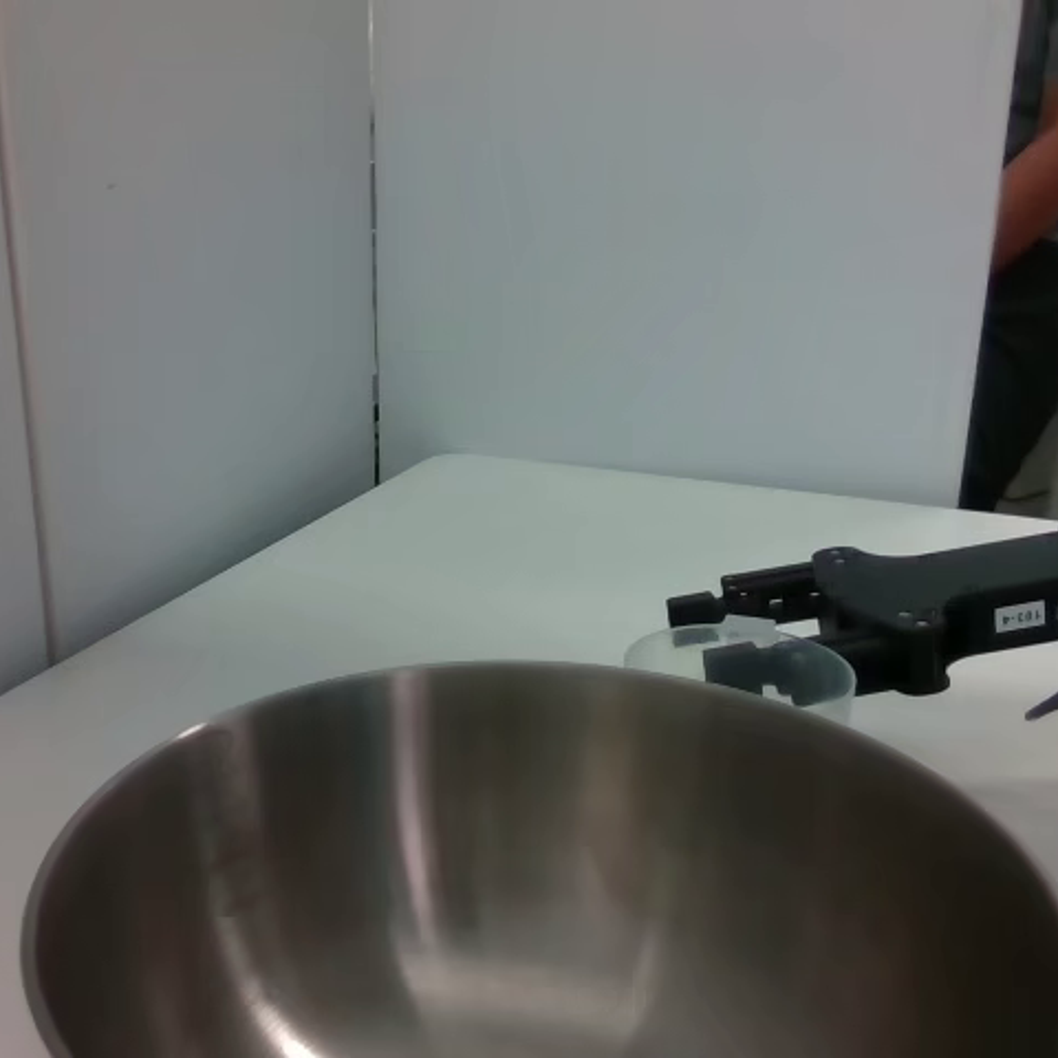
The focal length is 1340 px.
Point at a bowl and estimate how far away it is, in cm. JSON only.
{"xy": [461, 860], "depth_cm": 37.9}
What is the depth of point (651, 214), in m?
0.851
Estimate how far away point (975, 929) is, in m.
0.306
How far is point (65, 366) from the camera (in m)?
0.617
